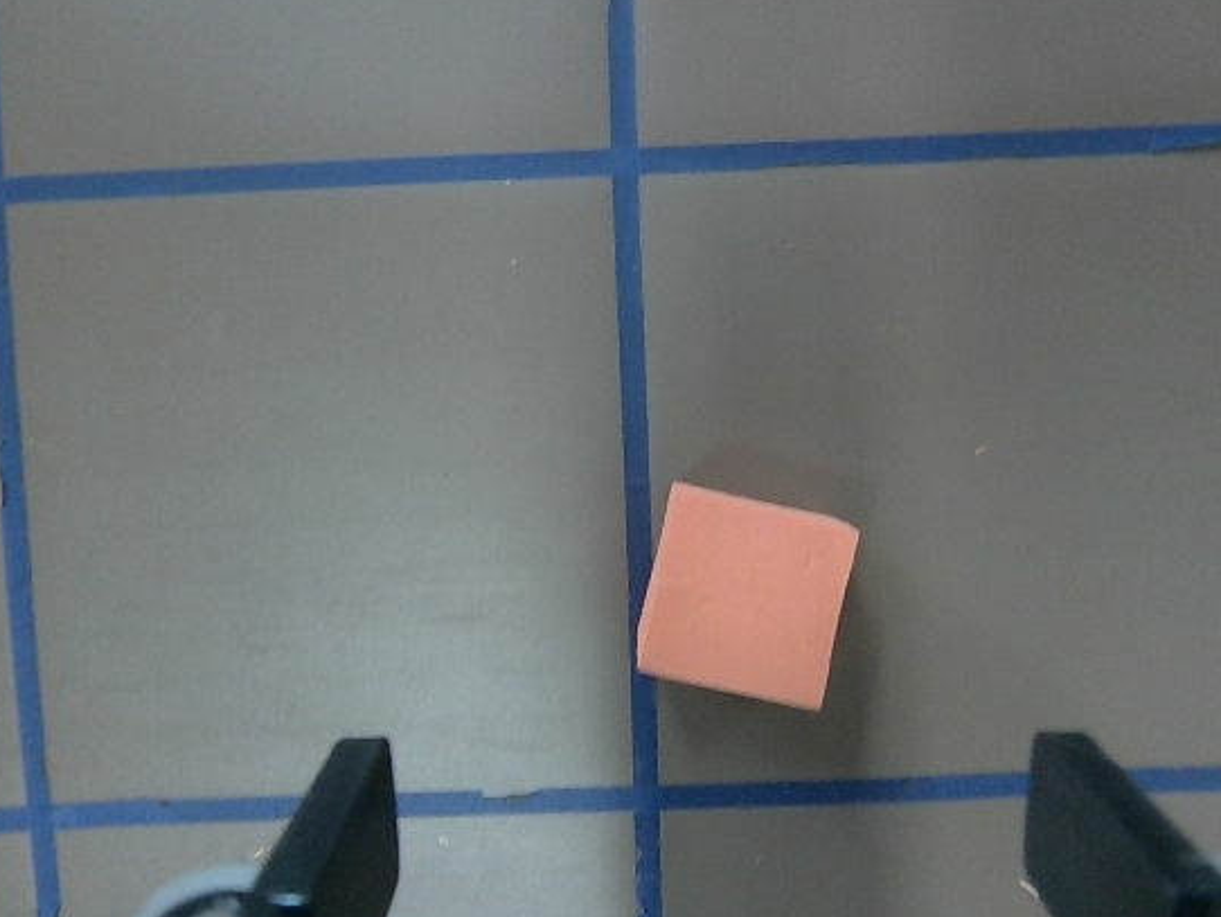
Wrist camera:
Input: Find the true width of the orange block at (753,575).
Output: 0.061 metres
